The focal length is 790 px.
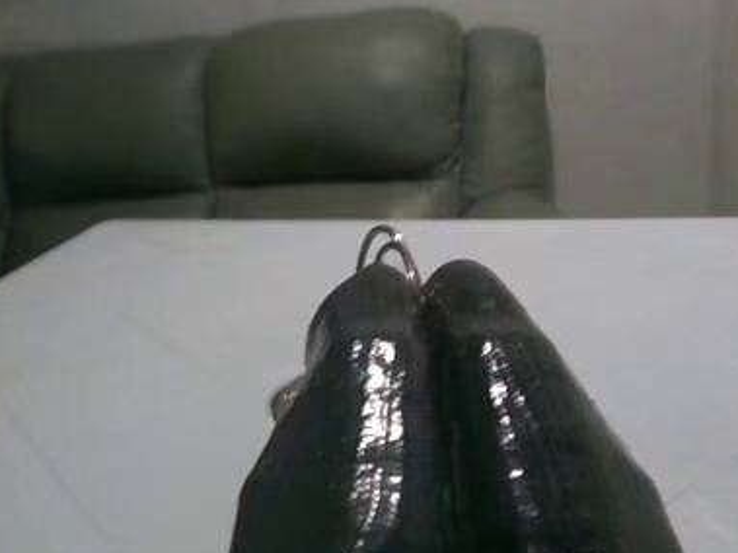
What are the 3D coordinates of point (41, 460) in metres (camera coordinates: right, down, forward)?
(-0.167, 0.094, 0.404)

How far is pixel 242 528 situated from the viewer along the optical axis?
6.4 cm

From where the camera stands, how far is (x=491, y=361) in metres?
0.073

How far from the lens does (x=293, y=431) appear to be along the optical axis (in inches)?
2.65

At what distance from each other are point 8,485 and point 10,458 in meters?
0.027

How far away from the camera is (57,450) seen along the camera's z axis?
413mm

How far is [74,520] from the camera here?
0.352 m

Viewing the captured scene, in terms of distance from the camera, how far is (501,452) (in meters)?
0.064

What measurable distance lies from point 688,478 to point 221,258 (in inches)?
21.42

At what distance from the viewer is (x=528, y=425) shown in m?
0.066

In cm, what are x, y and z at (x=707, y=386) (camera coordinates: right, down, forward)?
(18.1, 5.9, 42.7)

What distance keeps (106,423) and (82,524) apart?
3.67 inches

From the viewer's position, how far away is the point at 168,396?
46.2 cm

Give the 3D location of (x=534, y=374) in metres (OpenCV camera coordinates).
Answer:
(0.015, 0.009, 0.071)

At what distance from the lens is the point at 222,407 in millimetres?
444

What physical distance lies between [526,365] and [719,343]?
45.0 cm
